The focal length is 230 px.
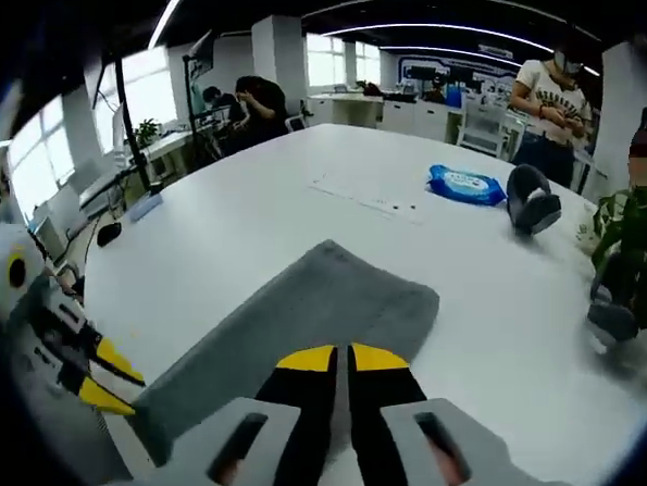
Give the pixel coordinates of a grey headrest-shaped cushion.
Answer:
(533,200)

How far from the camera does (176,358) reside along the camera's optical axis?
8.05 inches

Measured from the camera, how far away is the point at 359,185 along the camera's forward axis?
485 mm

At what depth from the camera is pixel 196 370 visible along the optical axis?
0.19m

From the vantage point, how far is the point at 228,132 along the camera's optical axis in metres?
2.04

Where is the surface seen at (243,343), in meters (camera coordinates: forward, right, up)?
(0.210, -0.083, -0.102)

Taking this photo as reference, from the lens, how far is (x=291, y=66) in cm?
367.7

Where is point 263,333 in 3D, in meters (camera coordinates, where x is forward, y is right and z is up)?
(0.218, -0.062, -0.092)

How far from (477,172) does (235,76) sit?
5153mm

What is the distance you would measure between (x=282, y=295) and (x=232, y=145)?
7.313 ft

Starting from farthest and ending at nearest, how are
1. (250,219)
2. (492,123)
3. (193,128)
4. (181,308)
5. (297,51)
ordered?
(297,51)
(492,123)
(193,128)
(250,219)
(181,308)

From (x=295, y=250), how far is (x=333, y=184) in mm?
224

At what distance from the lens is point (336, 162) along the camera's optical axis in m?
0.60

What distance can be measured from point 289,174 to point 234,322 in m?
0.43

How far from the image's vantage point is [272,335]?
8.50 inches

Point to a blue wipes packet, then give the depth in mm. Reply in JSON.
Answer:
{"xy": [467, 185], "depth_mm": 414}

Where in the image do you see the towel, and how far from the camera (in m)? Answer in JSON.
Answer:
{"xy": [301, 326], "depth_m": 0.223}

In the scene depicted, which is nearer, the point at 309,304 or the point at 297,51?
the point at 309,304

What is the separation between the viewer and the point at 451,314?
0.738ft
